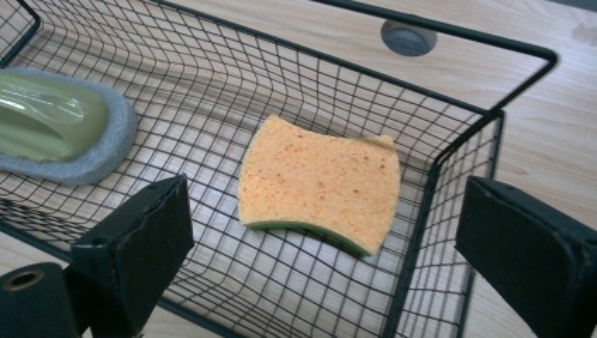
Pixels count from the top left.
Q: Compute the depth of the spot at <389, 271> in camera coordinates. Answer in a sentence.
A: Its depth is about 0.200 m.
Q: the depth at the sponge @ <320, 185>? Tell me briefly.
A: Around 0.191 m.
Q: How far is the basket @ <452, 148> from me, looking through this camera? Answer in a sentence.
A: The camera is 0.202 m from the basket @ <452, 148>.
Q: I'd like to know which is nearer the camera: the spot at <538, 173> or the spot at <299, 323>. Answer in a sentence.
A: The closer one is the spot at <299, 323>.
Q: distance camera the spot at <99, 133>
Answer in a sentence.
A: The camera is 0.211 m from the spot at <99, 133>.
